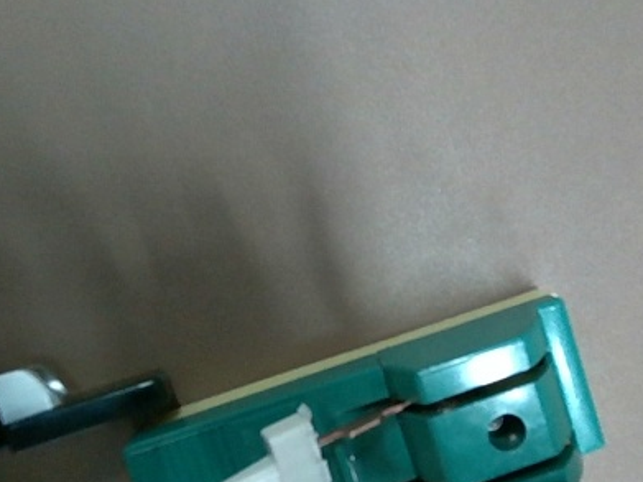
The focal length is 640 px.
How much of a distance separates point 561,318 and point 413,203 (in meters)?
0.054

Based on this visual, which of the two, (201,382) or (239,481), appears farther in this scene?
(201,382)

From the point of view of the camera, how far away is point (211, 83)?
7.45 inches

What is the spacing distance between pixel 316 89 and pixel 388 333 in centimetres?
7.4

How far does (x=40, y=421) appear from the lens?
0.159m

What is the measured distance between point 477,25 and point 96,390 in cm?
14.7

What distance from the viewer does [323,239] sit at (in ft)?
0.616

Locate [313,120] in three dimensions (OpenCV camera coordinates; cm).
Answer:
(-0.2, -3.4, 18.8)

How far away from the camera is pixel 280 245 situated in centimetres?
18.8

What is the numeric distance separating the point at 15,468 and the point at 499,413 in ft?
0.453

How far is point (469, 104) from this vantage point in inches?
7.38

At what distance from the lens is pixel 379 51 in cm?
18.8

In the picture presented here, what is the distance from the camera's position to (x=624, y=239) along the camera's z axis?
7.32 inches

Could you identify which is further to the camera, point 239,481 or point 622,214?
point 622,214

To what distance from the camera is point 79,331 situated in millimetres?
189

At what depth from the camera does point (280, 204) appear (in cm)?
18.8

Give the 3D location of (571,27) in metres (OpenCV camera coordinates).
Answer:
(0.075, -0.064, 0.187)

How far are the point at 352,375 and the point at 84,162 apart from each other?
3.85 inches

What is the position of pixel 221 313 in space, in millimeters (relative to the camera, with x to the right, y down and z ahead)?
(-28, 21, 188)

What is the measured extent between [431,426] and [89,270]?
0.107 m

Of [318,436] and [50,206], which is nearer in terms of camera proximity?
[318,436]
